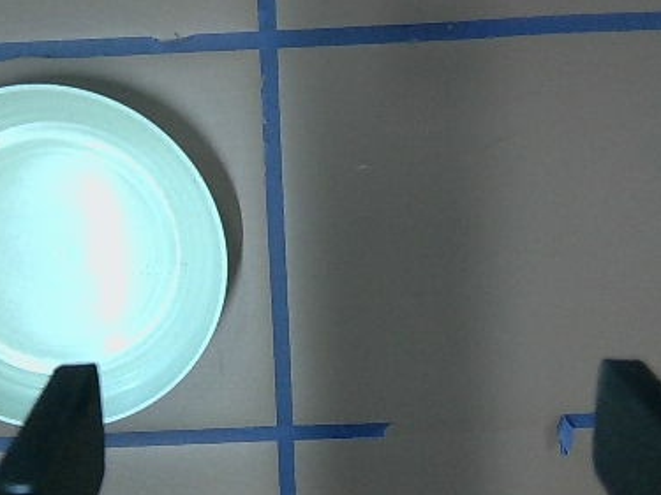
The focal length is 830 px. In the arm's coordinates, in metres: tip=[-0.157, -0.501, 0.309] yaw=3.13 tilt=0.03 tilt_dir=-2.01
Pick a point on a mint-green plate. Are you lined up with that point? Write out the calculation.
Mint-green plate: pixel (48, 229)
Going straight down, the gripper lands at: (314, 155)
Error right in the image ≈ -0.153 m
Error up in the image ≈ -0.040 m
Image right, in the arm's axes = (cos(yaw), sin(yaw)) = (cos(3.13), sin(3.13)) = (-1.000, 0.012)
Image up, in the arm's axes = (-sin(yaw), cos(yaw)) = (-0.012, -1.000)
Move = error right · image right + error up · image up = -0.153 · (-1.000, 0.012) + (-0.040) · (-0.012, -1.000) = (0.153, 0.038) m
Goal = tip + move = (-0.157, -0.501) + (0.153, 0.038) = (-0.004, -0.463) m
Length of the move = √(0.153² + 0.038²) = 0.158 m
Lined up (within 0.02 m)? 0.158 ≥ 0.02, so no
